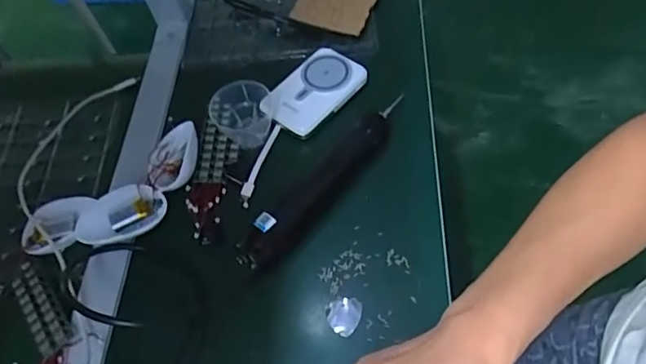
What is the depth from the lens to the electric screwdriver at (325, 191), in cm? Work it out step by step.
Edge pixels: (238, 252), (403, 95)
Real size across the line of sight ≈ 22.3 cm
Size in pixels = √((403 - 238)² + (252 - 95)²) = 228 px
Focal length ≈ 510 px
Distance = focal length · real size / size in pixels = 510 · 22.3 / 228 = 49.9 cm
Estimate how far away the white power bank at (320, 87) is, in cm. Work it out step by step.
Edge pixels: (277, 124), (350, 59)
Real size across the line of sight ≈ 10.9 cm
Size in pixels = √((350 - 277)² + (124 - 59)²) = 98 px
Distance = focal length · real size / size in pixels = 510 · 10.9 / 98 = 56.7 cm
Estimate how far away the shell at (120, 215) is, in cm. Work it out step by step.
Edge pixels: (73, 233), (165, 197)
Real size across the line of sight ≈ 9.6 cm
Size in pixels = √((165 - 73)² + (233 - 197)²) = 99 px
Distance = focal length · real size / size in pixels = 510 · 9.6 / 99 = 49.5 cm
